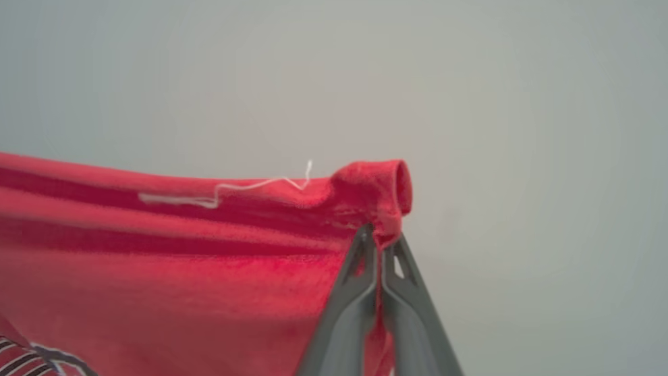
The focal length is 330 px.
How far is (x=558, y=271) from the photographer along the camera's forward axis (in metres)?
0.344

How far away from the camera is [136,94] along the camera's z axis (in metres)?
0.390

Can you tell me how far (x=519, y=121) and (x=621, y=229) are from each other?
0.161 m

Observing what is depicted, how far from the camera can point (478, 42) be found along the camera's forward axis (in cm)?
29.5

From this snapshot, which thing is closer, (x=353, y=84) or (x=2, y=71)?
(x=353, y=84)

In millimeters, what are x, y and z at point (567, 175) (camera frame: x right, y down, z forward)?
(228, -13, 303)

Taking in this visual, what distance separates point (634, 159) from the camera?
287mm

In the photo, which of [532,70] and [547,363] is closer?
[532,70]

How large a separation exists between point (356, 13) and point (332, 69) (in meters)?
0.055

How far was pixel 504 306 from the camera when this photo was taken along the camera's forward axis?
37.9 centimetres

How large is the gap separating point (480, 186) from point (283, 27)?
25.1cm

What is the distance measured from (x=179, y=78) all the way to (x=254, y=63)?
0.286ft

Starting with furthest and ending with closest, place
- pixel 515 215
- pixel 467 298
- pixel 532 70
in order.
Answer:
1. pixel 467 298
2. pixel 515 215
3. pixel 532 70

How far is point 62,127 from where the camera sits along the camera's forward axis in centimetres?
42.3

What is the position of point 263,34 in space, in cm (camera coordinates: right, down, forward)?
(-6.9, -15.2, 34.0)

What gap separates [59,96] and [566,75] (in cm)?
54.5

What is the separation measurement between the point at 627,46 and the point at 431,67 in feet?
0.558

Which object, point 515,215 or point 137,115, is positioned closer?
point 515,215

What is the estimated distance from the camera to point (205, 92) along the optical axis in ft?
1.215

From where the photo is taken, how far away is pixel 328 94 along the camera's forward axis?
0.341m

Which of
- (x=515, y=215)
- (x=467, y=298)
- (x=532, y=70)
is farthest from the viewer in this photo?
(x=467, y=298)

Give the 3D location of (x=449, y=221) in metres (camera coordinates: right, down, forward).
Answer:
(0.125, 0.036, 0.349)

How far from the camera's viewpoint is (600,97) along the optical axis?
0.921ft
